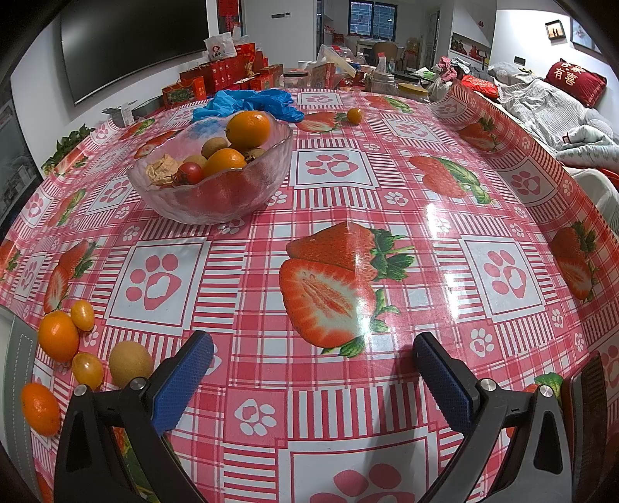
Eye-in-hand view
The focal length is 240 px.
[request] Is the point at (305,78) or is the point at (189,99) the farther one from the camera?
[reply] point at (189,99)
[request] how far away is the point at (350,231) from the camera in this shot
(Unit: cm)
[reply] 15.5
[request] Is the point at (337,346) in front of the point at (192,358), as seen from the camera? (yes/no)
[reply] no
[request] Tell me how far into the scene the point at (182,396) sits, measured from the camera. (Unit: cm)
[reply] 7.3
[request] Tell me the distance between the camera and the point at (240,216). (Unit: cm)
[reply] 15.4
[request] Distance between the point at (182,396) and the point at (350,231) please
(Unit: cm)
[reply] 13.4
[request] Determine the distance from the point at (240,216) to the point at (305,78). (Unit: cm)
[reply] 88.3
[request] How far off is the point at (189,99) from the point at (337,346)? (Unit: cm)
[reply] 201.0
